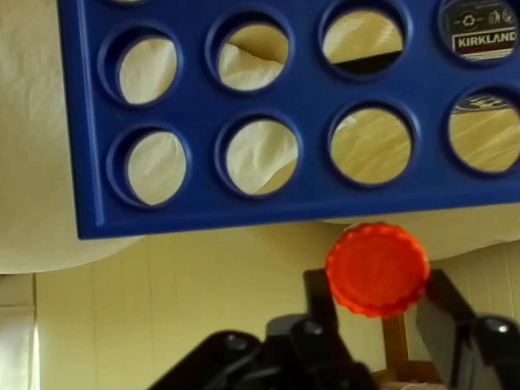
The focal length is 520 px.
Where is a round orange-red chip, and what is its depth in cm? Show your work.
Position in the image: (377, 263)
Opposite edges: (325, 270), (429, 270)
Apparent span = 429 - 325 = 104 px
Physical span ≈ 3.1 cm
Distance from the camera = focal length × physical span / apparent span = 520 × 3.1 / 104 = 15.5 cm
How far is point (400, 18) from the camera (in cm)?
15.8
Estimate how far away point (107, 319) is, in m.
1.398
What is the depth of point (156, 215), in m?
0.166
